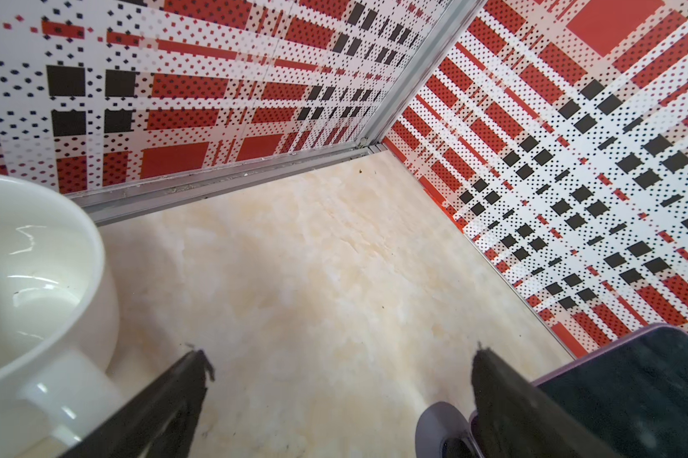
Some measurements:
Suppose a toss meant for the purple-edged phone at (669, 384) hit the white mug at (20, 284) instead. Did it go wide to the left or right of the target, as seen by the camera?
Left

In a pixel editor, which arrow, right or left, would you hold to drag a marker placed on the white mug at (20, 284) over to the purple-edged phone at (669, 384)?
Right

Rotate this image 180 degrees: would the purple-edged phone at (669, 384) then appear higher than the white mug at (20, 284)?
Yes

